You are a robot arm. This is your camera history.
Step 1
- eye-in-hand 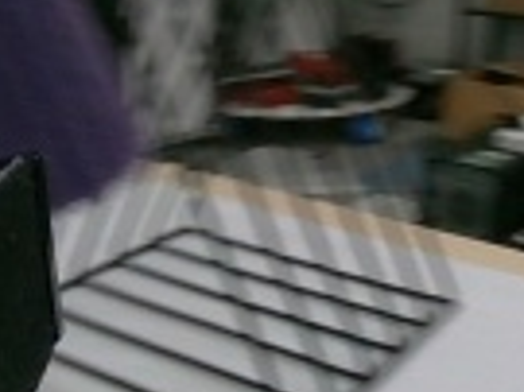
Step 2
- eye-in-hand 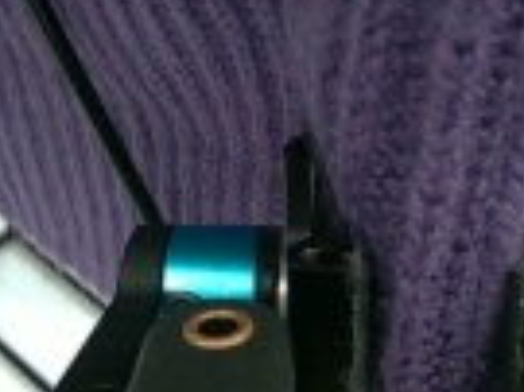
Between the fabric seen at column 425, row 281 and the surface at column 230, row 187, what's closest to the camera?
The fabric seen at column 425, row 281.

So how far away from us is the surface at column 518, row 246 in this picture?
Roughly 3.1 in.

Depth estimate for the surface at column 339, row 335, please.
Roughly 3.3 in.

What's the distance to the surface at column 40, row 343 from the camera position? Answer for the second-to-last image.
Roughly 3.8 in.

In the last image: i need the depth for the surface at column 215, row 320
Roughly 2.9 in.

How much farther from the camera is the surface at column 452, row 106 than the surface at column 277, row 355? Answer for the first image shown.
Roughly 93.4 in.

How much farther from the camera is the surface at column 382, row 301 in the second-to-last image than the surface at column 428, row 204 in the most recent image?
15.1 in.

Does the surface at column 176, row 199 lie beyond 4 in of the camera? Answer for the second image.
Yes.

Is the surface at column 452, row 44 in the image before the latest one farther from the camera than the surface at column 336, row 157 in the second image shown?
Yes.

